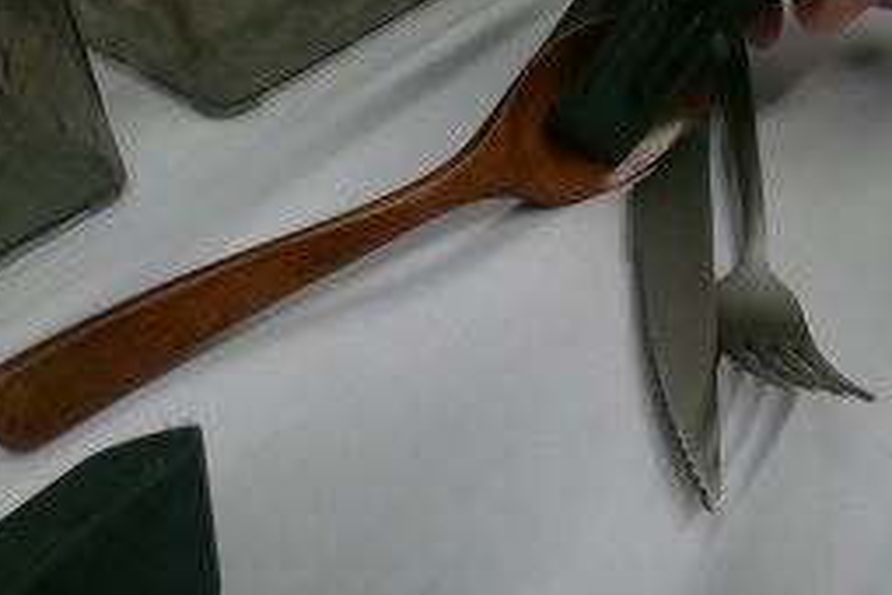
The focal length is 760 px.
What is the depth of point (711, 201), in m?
0.201
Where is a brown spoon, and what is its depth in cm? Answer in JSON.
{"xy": [99, 358], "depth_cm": 14.7}
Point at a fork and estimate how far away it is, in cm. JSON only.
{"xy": [767, 341], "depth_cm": 17.5}
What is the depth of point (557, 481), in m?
0.153
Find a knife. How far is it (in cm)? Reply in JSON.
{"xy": [669, 201], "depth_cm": 20.0}
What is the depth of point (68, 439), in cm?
14.6
